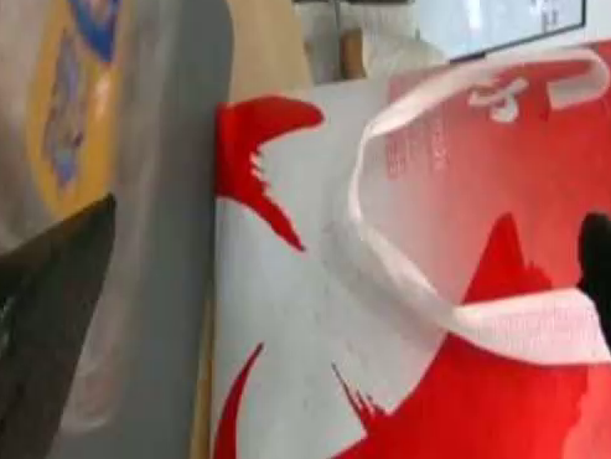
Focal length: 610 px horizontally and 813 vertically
Relative to the camera, the point at [381, 454] sits at a depth of 0.293 m.
The camera sees the takeout bag near [476, 380] at a depth of 0.280 m.
Measured from the camera, the point at [171, 280] is 0.348 m away.
When the point at [542, 279] and the point at [213, 132] are compared by distance to the camera, the closer is the point at [542, 279].
From the lens, the point at [316, 168] is about 0.379 m away.
The camera is separated from the point at [384, 20] by 2.389 m.
The picture puts the point at [563, 409] at a depth of 0.266 m.
